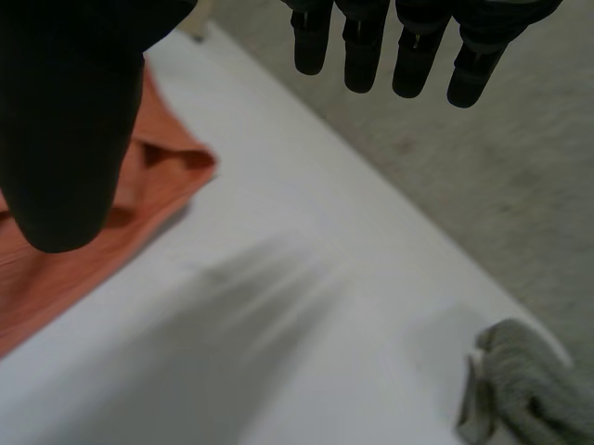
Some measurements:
**What depth would a depth sensor at the camera report for point (400,418)? (in mm)**
roughly 288 mm

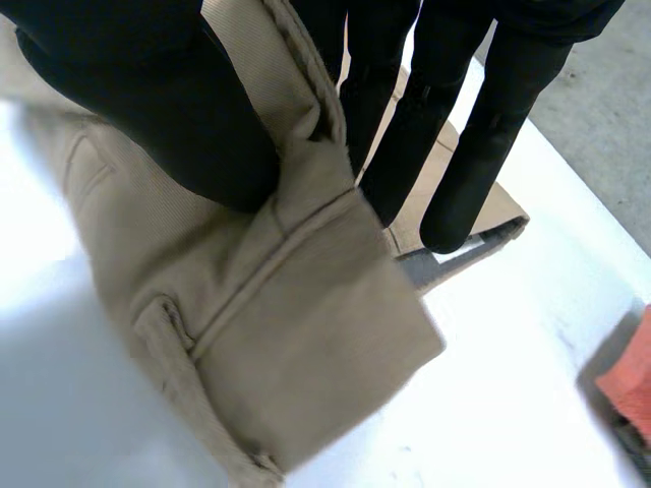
**What depth would a depth sensor at the camera report for point (489,364)? (in mm)**
roughly 245 mm

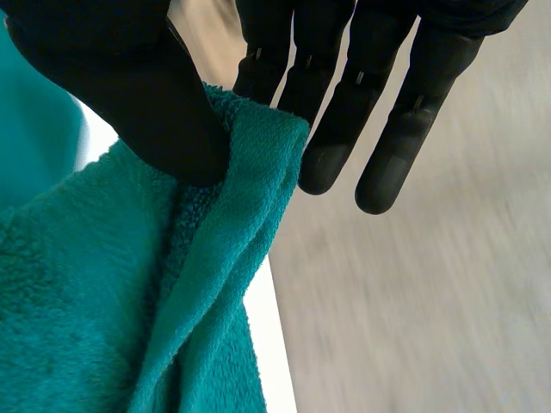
**What depth would a depth sensor at the camera report for point (332,305)? (in mm)**
roughly 608 mm

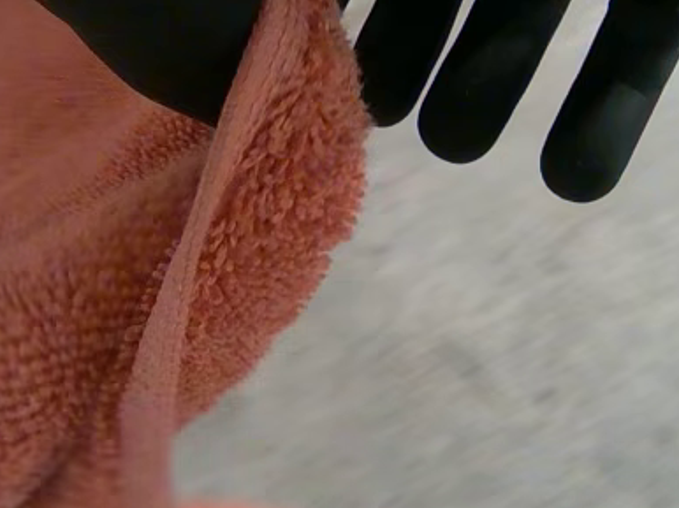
**What depth would a depth sensor at the camera report for point (514,478)? (in mm)**
roughly 568 mm

